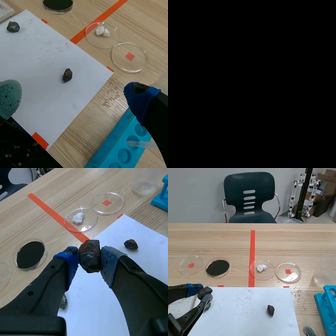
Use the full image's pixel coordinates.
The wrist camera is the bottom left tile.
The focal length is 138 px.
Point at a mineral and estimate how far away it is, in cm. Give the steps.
Pixel: (90, 256)
Edges: (78, 256), (100, 256)
Span in the image = 100 - 78 = 22 px
Real span ≈ 2.2 cm
Depth = focal length · real span / span in the image = 138 · 2.2 / 22 = 13.8 cm
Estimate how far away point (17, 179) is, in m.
1.10
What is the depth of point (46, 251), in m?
0.34
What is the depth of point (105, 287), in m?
0.26
